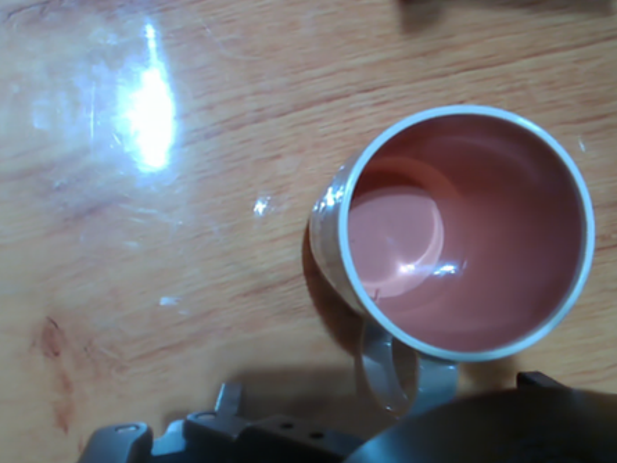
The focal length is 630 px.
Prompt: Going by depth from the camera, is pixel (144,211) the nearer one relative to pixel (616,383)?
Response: Yes

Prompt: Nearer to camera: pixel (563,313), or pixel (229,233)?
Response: pixel (563,313)

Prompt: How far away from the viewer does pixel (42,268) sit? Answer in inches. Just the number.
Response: 10.7

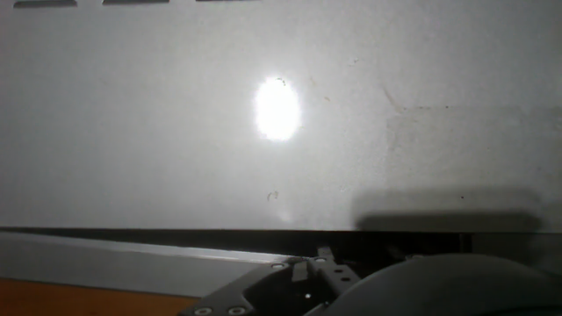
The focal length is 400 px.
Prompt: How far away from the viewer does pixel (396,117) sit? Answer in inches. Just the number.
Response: 8.4

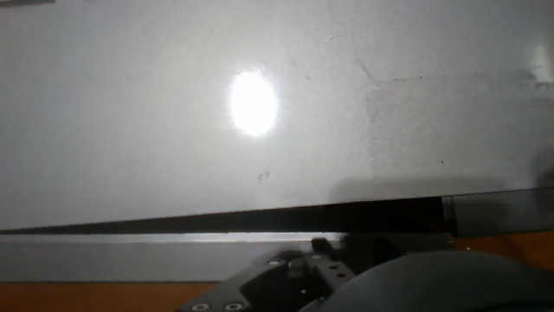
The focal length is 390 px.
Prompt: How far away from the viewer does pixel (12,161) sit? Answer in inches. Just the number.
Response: 9.2

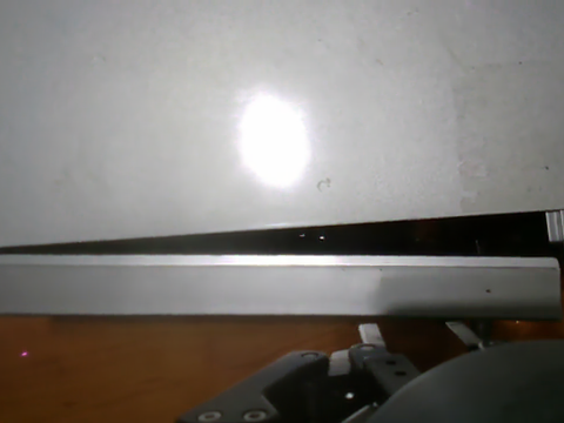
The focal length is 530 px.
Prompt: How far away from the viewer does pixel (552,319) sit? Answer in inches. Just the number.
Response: 8.9

